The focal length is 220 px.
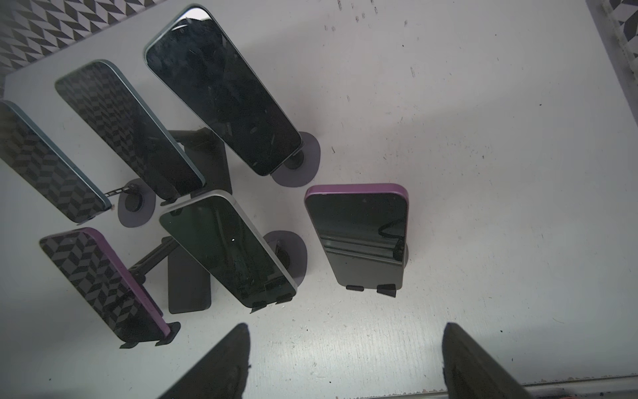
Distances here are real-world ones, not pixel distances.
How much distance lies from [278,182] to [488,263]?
301 mm

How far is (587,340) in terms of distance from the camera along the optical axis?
23.7cm

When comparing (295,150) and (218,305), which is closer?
(295,150)

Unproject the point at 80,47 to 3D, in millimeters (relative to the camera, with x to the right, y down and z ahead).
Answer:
(-586, -343, 503)

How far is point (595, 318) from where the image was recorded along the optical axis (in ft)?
0.783

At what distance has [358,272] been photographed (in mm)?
217

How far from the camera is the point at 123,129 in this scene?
0.251 m

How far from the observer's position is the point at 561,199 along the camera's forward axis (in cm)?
26.0

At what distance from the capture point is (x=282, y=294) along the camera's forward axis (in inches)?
10.24

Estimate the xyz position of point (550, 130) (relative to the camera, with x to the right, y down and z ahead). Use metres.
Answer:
(0.260, -0.091, 0.272)

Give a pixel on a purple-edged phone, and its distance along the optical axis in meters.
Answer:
[362,238], 0.172 meters

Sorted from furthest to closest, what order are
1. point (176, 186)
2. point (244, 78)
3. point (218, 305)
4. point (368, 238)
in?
point (218, 305) → point (176, 186) → point (244, 78) → point (368, 238)

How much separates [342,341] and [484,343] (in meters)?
0.169

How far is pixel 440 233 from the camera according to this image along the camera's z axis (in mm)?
284

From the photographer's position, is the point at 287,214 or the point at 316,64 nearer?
the point at 287,214

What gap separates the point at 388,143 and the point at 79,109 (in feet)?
1.168

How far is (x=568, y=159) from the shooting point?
0.866 ft

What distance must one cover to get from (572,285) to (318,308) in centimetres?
30.0
